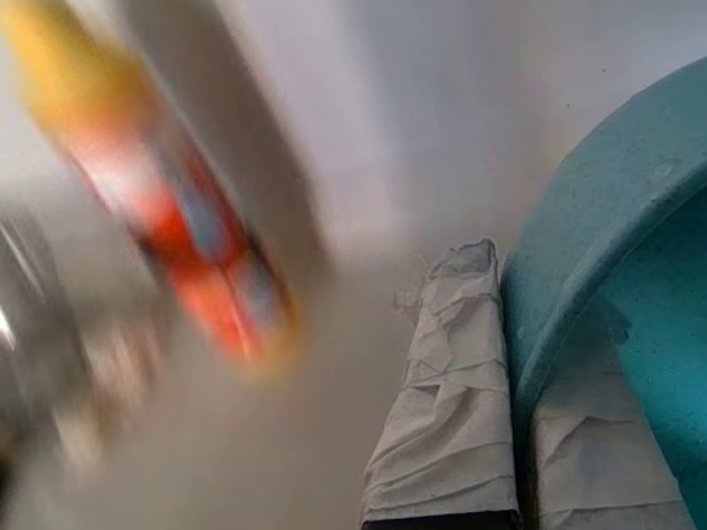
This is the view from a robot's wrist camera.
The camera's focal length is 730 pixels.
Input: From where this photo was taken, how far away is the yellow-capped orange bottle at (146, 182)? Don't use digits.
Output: Three hundred eighty-six millimetres.
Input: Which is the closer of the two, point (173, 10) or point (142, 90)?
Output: Point (142, 90).
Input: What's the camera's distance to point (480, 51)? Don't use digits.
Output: Four hundred thirty-nine millimetres.
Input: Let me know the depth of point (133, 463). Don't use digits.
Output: Four hundred fifty-four millimetres.
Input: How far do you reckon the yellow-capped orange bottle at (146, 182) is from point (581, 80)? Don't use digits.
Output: Two hundred sixty-three millimetres.
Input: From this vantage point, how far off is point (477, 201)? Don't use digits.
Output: Five hundred three millimetres.
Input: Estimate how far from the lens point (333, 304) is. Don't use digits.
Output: Four hundred ninety-nine millimetres.
